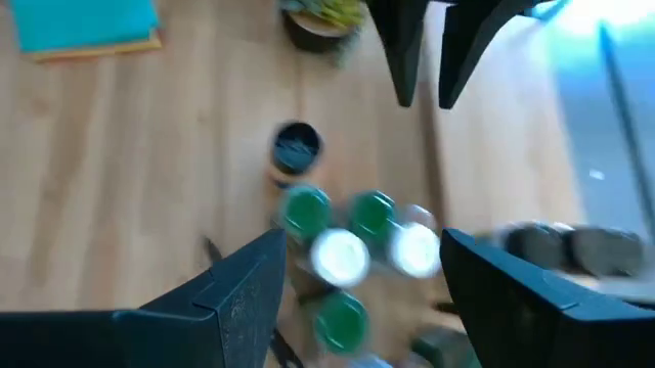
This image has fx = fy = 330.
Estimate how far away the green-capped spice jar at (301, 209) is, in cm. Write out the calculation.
Actual size ≈ 4.4 cm
Edge pixels: (285, 193), (323, 230)
Size in pixels = √((323 - 285)² + (230 - 193)²) = 53 px
Depth = focal length × actual size / size in pixels = 330 × 4.4 / 53 = 27.4 cm
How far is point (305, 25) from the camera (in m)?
0.368
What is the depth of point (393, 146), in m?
0.429
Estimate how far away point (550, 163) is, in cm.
42.7
